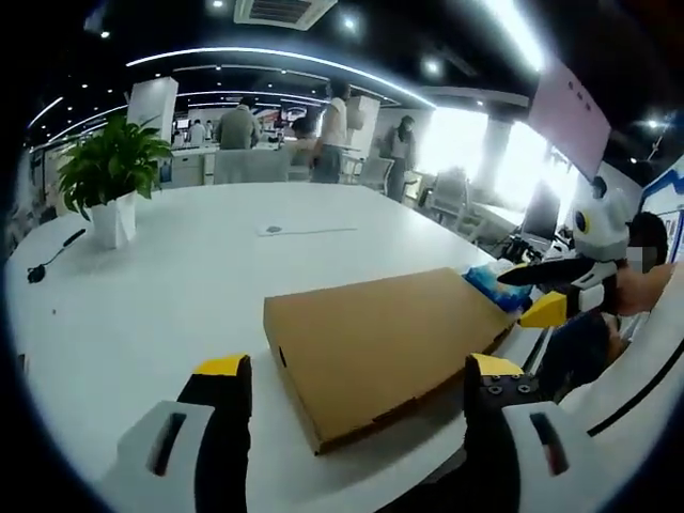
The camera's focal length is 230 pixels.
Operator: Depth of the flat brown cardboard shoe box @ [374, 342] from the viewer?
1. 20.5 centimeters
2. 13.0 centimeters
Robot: 1. 20.5 centimeters
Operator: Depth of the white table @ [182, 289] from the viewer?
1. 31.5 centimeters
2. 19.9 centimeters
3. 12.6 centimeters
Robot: 1. 31.5 centimeters
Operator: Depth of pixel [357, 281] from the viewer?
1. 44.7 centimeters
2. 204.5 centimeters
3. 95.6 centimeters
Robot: 1. 44.7 centimeters
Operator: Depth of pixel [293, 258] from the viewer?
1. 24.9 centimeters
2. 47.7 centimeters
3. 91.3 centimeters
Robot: 2. 47.7 centimeters
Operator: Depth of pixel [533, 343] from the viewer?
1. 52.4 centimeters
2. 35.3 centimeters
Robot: 2. 35.3 centimeters
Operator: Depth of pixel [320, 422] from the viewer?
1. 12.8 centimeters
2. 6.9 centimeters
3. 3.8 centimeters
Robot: 1. 12.8 centimeters
